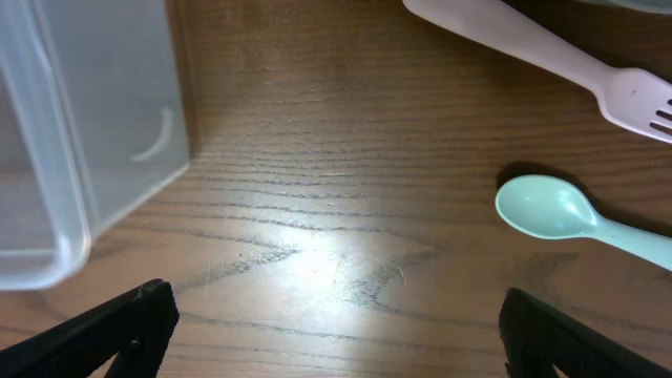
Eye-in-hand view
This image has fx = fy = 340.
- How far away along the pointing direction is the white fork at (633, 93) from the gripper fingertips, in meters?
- 0.092 m
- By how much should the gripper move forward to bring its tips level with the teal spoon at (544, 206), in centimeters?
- 8.7 cm
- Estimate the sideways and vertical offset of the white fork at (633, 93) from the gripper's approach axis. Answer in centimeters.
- right: 14.1 cm, then up: 4.5 cm
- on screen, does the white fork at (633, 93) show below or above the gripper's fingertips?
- above
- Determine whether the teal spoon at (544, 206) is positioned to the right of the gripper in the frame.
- yep
